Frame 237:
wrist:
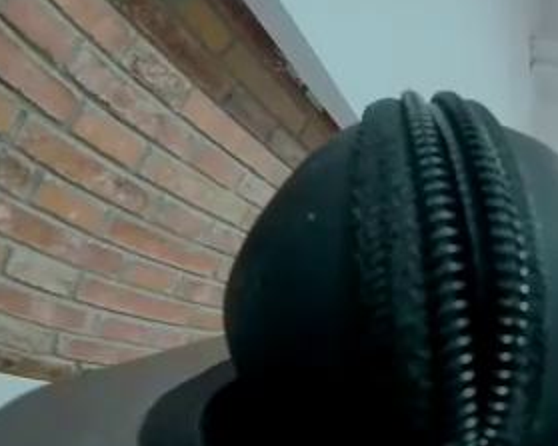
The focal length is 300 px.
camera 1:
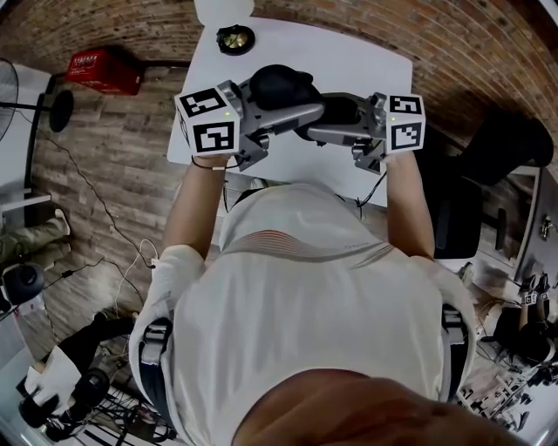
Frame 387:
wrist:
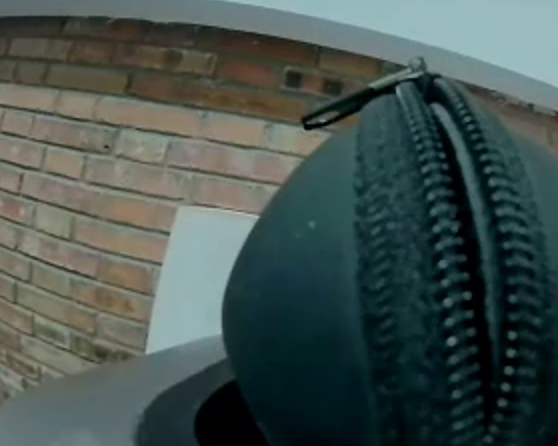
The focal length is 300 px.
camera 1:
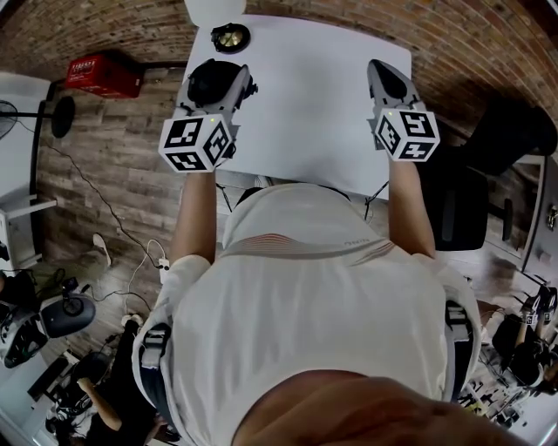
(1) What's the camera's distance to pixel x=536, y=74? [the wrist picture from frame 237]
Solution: roughly 1336 mm
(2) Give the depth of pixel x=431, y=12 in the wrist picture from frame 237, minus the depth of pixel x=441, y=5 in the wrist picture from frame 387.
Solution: 189 mm
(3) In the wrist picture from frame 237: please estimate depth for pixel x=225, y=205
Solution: roughly 627 mm
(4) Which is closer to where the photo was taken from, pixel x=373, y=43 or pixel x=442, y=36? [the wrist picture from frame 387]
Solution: pixel x=442, y=36
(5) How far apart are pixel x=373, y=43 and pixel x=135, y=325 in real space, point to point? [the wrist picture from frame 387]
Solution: roughly 662 mm
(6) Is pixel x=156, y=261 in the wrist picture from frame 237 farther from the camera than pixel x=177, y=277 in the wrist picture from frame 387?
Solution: yes
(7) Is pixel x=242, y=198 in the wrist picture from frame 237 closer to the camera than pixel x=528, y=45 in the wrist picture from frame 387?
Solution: no
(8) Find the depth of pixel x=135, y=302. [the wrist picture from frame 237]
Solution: roughly 583 mm
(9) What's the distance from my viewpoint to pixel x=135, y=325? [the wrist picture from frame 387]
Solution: roughly 600 mm
